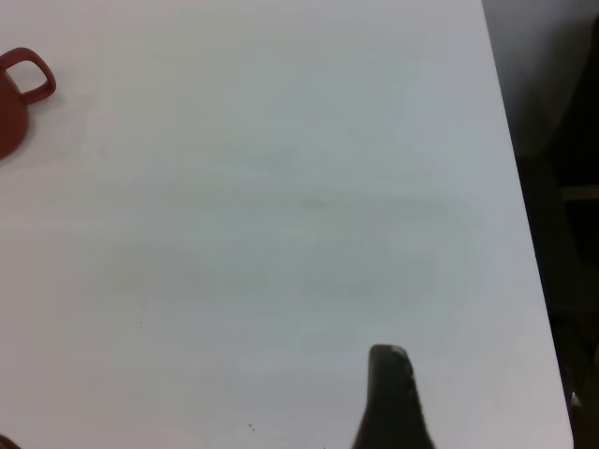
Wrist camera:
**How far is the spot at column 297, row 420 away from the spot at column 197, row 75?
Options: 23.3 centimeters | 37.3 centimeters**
37.3 centimeters

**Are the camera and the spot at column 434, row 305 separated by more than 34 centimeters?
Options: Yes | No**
Yes

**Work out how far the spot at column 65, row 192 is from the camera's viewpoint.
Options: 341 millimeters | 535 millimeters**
535 millimeters

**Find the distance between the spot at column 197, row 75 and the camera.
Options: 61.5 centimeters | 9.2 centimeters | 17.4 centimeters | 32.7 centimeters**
61.5 centimeters

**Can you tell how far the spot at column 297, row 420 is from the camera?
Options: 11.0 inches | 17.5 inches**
17.5 inches

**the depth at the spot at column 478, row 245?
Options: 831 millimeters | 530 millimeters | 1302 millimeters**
530 millimeters

